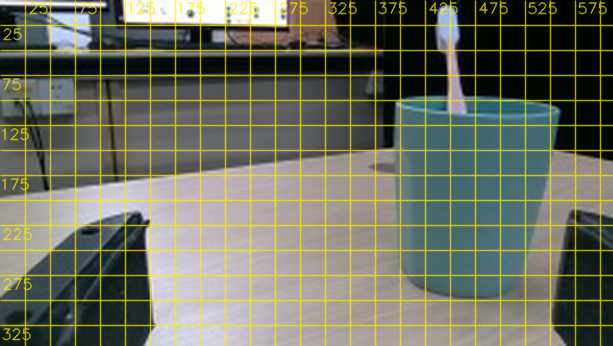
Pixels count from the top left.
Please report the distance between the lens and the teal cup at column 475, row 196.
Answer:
The z-distance from the camera to the teal cup at column 475, row 196 is 0.270 metres.
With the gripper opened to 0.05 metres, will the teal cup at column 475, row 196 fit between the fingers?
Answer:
Nope.
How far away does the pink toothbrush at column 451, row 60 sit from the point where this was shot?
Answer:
From the lens, the pink toothbrush at column 451, row 60 is about 0.344 metres away.
